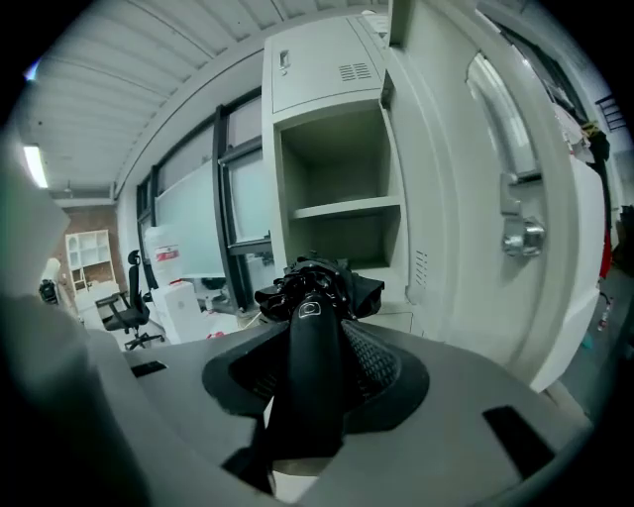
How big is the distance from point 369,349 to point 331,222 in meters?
0.641

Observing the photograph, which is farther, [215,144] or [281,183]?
[215,144]

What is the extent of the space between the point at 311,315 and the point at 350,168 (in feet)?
2.252

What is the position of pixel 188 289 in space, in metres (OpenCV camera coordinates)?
(-1.077, 0.320, 1.002)

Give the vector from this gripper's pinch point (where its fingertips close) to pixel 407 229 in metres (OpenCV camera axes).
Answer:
(0.174, -0.094, 0.146)

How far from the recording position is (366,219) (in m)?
0.640

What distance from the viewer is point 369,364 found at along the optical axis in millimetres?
69

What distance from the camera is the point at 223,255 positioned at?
1.243 m

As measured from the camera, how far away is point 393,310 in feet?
0.917

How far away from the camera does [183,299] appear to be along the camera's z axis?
93.9cm

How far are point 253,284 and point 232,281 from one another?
20.4 cm

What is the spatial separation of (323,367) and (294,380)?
0.057 ft

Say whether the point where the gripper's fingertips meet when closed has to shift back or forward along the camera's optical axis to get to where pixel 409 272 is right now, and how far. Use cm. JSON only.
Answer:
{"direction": "forward", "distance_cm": 15.6}

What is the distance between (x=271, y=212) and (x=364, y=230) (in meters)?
0.457

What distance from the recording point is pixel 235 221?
127.8cm

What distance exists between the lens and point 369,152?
0.502 meters

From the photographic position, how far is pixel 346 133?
1.140ft

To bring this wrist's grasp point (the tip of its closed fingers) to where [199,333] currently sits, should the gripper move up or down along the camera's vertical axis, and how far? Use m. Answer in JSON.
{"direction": "down", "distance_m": 0.656}

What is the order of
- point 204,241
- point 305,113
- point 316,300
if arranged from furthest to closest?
1. point 204,241
2. point 305,113
3. point 316,300

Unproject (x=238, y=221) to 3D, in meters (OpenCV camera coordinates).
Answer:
(-0.731, -0.277, 1.269)

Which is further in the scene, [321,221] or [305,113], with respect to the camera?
[321,221]

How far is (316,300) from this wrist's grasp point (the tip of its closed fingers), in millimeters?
18

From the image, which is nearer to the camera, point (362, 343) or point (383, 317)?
point (362, 343)

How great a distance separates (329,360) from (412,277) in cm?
24.6

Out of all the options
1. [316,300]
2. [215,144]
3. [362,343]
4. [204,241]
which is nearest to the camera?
[362,343]

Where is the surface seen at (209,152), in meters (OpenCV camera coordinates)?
(-1.183, -1.088, 1.244)

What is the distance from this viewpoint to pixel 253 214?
3.990ft
